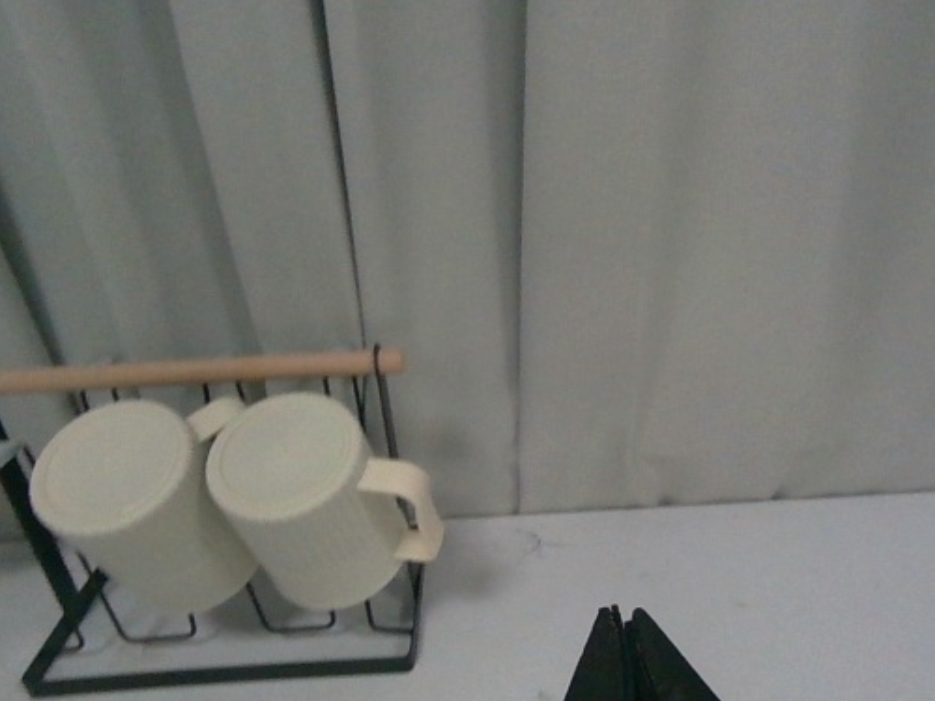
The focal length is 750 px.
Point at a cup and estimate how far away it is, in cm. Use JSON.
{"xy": [296, 483], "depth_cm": 33.7}
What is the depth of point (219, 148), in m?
0.379
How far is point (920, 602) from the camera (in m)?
0.478
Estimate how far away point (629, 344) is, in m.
0.468
